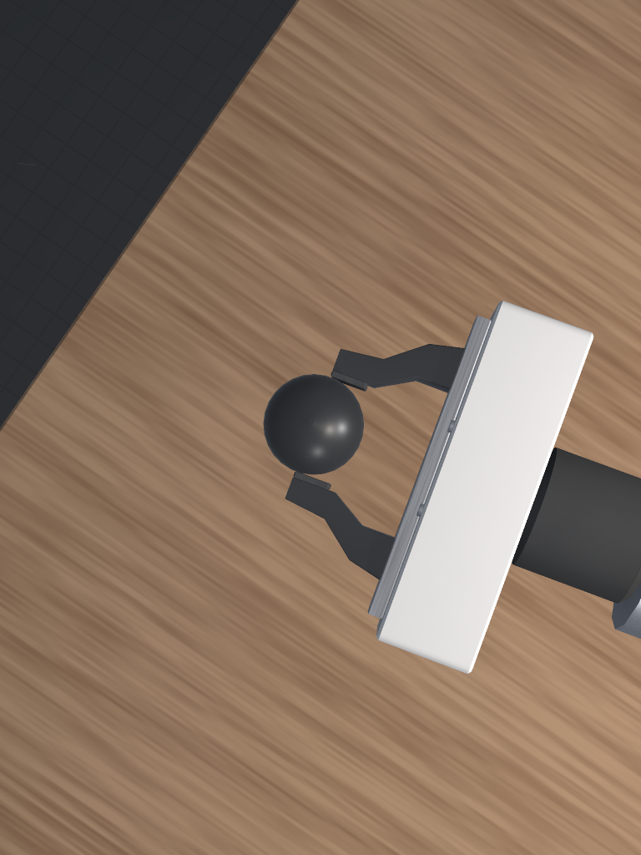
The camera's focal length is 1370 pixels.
Question: Find the true width of the ball.
[A] 15.1 cm [B] 7.7 cm [C] 3.9 cm [D] 30.0 cm
Answer: C

Question: the depth at the ball?
[A] 104.3 cm [B] 147.4 cm [C] 73.8 cm [D] 52.2 cm
Answer: D

